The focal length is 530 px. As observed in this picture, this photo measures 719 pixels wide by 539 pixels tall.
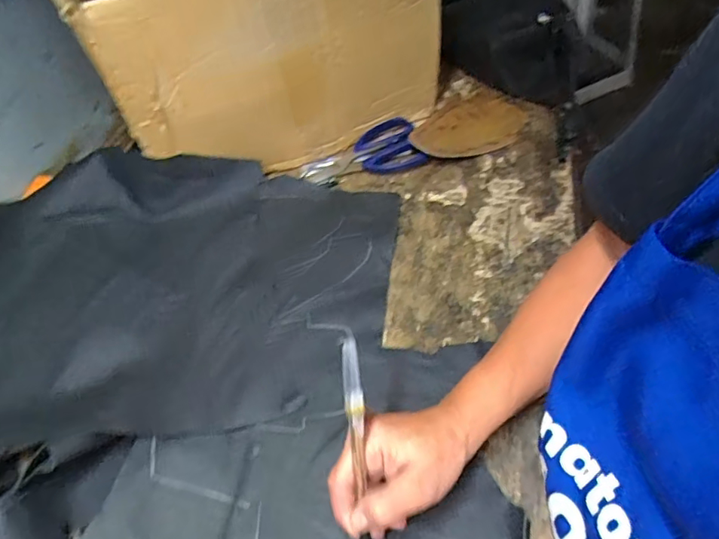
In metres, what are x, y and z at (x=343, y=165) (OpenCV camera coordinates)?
(-0.019, -0.122, 0.624)

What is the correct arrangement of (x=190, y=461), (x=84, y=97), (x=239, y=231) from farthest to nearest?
(x=84, y=97) → (x=239, y=231) → (x=190, y=461)

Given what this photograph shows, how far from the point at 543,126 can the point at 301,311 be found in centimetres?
36.9

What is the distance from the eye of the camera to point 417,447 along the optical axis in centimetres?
34.1

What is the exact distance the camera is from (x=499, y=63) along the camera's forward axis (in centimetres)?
68.7

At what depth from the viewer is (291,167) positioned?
0.638 meters

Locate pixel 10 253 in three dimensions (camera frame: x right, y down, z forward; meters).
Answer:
(-0.360, -0.016, 0.540)

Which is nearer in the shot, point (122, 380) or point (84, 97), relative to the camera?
point (122, 380)

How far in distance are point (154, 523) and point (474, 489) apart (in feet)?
0.772

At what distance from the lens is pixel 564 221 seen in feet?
1.767

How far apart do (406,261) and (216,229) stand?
20.9cm

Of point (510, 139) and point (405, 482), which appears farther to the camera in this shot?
point (510, 139)

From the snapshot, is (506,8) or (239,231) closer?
(239,231)

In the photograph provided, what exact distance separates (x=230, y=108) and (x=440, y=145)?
23.8cm

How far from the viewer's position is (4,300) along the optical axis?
50.8cm

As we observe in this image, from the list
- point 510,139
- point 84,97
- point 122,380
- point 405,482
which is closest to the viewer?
point 405,482

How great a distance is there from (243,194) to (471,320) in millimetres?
290

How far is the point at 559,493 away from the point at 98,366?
0.390 meters

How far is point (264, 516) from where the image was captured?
38.6 cm

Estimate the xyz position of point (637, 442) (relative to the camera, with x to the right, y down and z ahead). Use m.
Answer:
(0.146, 0.091, 0.278)

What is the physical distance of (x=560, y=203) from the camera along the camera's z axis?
554mm

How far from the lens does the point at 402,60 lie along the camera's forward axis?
60.0 centimetres

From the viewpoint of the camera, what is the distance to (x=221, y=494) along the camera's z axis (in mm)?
400
